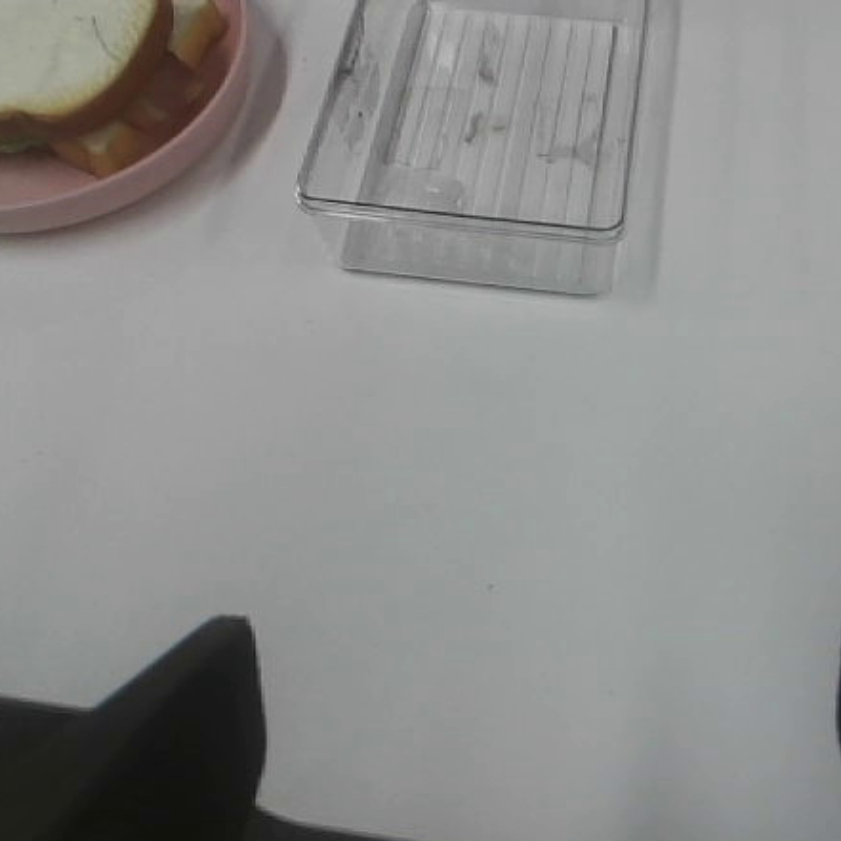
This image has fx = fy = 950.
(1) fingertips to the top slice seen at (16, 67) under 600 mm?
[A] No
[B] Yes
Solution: [B] Yes
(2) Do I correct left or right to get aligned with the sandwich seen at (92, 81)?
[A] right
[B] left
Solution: [B] left
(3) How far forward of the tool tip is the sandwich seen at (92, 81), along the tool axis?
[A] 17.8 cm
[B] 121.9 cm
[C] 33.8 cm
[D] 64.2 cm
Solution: [C] 33.8 cm
